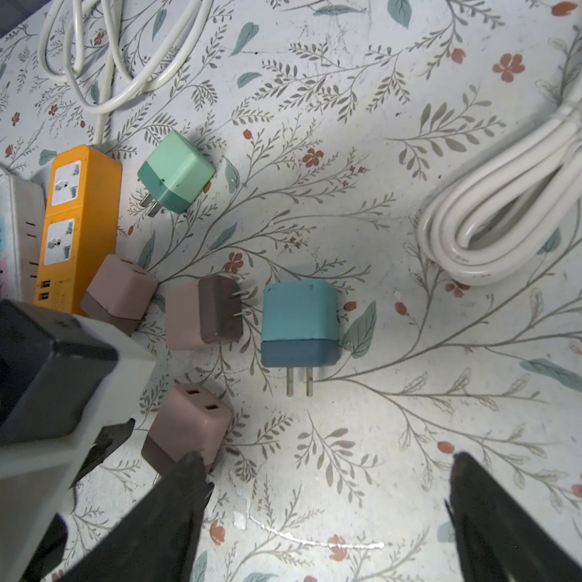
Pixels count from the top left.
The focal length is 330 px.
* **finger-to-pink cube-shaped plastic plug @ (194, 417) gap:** 13.8 cm
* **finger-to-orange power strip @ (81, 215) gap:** 28.8 cm
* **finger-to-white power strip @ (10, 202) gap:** 39.5 cm
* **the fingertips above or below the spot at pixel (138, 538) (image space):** above
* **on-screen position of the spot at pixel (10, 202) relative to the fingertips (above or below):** above
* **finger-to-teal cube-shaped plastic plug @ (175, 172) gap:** 22.6 cm
